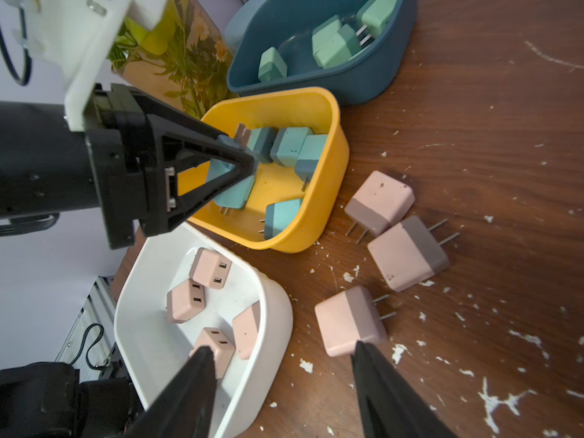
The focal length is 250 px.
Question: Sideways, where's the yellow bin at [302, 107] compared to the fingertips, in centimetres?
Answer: 2.8 cm right

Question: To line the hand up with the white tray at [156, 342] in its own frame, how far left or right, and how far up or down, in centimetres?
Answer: 16.2 cm left, 19.7 cm down

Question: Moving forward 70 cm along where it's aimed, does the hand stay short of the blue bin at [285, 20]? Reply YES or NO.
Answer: NO

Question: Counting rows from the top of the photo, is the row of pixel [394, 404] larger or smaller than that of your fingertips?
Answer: larger

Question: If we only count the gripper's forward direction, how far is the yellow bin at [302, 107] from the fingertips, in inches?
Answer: around 9.3 in

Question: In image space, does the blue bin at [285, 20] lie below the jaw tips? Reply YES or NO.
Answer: NO

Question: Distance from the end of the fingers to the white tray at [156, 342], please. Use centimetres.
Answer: around 30.3 cm

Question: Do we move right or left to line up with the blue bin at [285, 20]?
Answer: right

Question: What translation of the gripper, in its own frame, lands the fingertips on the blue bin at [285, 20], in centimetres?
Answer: 1.1 cm right, 17.6 cm up, 41.2 cm forward

